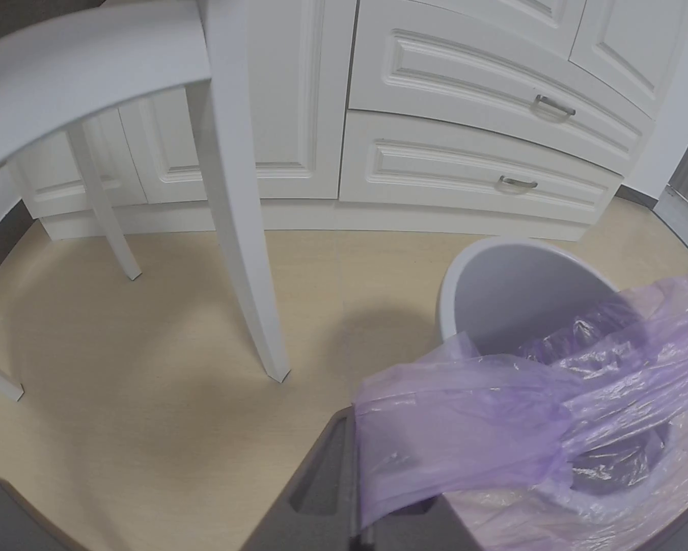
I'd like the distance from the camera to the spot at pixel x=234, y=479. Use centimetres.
~25.4cm.

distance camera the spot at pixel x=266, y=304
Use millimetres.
~235mm.

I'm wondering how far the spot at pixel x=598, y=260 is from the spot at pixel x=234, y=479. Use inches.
~41.4in.

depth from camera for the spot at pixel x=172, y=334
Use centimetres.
~38.0cm.

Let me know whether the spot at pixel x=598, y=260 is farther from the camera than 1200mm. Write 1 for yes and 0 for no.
0

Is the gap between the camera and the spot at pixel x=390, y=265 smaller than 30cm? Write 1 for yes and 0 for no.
0

